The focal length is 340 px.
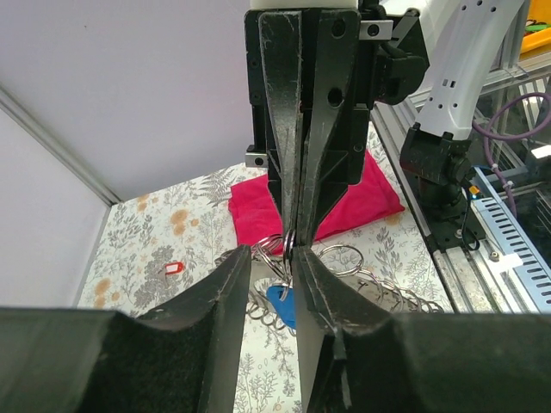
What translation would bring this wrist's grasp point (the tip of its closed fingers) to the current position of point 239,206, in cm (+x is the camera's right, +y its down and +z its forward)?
(-7.6, -2.9, 55.7)

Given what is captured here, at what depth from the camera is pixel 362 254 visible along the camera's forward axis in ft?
1.825

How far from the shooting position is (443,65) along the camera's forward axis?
0.432 meters

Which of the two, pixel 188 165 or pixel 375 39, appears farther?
pixel 188 165

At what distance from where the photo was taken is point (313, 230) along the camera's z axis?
6.77 inches

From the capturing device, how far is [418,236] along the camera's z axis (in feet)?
1.776

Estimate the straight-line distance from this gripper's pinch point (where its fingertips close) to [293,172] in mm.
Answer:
41

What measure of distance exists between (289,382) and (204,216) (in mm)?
405

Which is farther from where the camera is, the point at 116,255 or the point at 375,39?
the point at 116,255

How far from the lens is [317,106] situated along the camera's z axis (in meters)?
0.165

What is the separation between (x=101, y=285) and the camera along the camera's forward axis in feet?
2.382

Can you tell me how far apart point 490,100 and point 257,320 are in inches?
25.89

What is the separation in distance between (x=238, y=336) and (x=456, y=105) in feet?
1.467

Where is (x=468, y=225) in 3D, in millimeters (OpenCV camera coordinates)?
(295, 23, 513)

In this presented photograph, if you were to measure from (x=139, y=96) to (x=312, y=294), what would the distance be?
770mm

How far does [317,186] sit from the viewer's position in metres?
0.167

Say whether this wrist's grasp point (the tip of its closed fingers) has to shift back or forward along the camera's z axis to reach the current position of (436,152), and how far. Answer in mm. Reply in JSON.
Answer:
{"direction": "forward", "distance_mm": 305}

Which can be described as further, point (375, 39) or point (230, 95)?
point (230, 95)

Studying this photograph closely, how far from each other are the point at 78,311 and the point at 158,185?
0.951m

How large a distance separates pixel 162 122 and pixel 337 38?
0.706 metres

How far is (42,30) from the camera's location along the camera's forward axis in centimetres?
62.6

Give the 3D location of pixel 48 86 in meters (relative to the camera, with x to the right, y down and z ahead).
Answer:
(-0.487, -0.265, 0.704)

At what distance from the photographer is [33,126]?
0.749m

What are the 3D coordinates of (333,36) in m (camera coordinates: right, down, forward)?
(0.027, -0.084, 0.160)

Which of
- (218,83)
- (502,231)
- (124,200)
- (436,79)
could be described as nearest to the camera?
(436,79)

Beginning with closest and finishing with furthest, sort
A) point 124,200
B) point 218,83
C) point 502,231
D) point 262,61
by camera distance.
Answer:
point 262,61
point 502,231
point 218,83
point 124,200

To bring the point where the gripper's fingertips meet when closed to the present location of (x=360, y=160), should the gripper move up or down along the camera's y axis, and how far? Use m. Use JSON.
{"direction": "up", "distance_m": 0.050}
